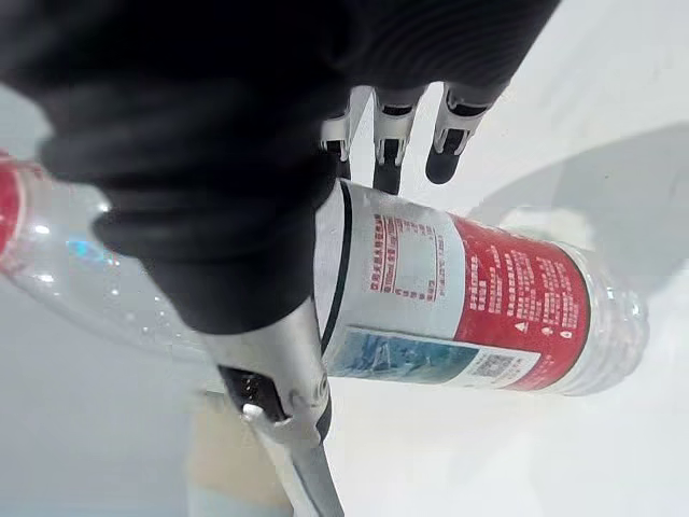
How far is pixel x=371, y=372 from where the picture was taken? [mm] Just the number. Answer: 107
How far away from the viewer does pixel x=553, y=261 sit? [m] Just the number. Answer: 0.128
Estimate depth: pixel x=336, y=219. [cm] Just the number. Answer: 9.1
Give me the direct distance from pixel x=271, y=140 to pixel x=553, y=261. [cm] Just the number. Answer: 12.8
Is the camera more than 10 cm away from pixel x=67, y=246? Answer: No
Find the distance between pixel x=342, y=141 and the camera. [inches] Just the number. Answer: 5.9
